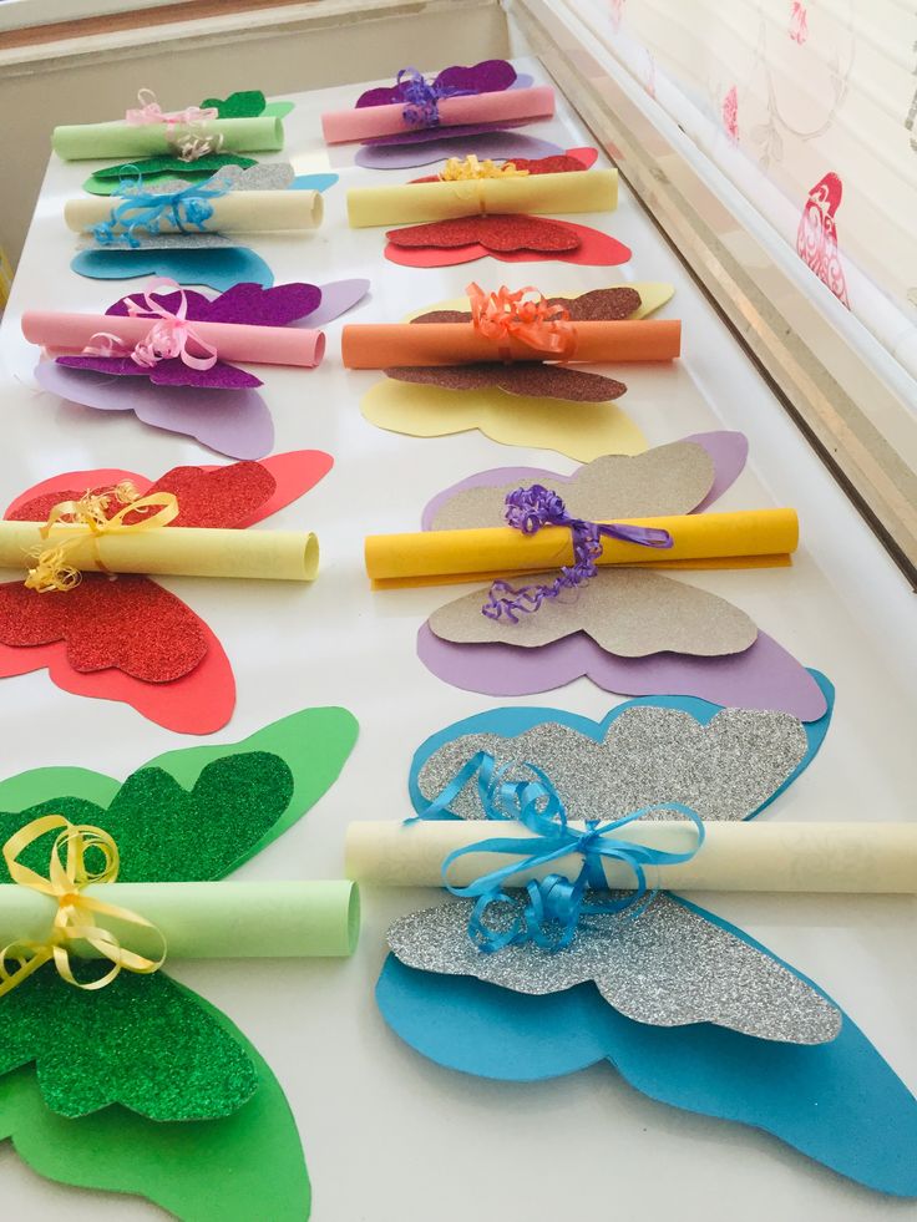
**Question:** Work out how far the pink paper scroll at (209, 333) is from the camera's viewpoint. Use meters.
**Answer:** 1.092

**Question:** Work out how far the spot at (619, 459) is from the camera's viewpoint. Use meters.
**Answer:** 0.975

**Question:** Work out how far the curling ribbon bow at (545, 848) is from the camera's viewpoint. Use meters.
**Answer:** 0.745

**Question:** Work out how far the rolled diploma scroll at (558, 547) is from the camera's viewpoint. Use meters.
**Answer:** 0.902

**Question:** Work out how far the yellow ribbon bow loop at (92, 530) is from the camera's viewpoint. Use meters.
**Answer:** 0.920

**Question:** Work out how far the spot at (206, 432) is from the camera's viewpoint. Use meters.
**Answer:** 1.032

